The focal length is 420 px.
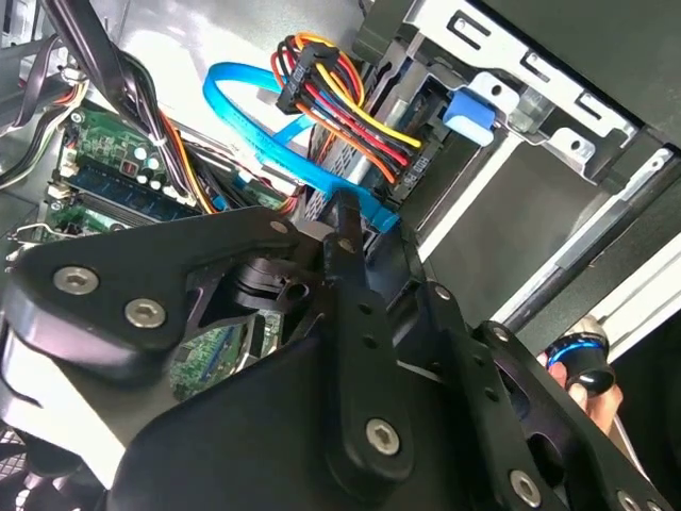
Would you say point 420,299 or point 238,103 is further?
point 238,103

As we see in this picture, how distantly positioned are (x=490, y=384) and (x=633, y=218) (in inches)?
3.84

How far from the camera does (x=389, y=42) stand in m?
0.111

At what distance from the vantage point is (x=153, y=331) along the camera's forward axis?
0.065 m

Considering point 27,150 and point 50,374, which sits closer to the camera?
point 50,374

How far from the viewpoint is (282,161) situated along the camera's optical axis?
15.4 centimetres

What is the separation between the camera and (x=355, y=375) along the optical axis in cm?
7.1

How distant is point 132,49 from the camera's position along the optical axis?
26.4 cm

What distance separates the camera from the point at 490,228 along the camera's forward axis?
0.237 metres

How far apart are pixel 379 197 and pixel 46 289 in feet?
0.380

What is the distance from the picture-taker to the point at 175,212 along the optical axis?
0.290 metres

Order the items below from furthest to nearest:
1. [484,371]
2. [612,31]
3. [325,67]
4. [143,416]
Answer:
1. [325,67]
2. [612,31]
3. [484,371]
4. [143,416]

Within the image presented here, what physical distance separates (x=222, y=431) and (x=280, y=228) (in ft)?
0.194

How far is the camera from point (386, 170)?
14.6cm

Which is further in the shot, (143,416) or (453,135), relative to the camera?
(453,135)

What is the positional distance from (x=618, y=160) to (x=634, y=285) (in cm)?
31.8

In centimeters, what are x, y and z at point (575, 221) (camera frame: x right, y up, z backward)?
(9.2, 1.2, -16.3)

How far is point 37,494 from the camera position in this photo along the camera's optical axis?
292mm

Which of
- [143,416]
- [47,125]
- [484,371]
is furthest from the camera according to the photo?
[47,125]

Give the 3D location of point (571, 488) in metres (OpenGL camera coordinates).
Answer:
(0.047, -0.048, -0.085)

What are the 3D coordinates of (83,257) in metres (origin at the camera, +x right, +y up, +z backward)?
(-0.043, -0.001, -0.071)

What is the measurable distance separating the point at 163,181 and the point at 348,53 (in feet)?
0.490
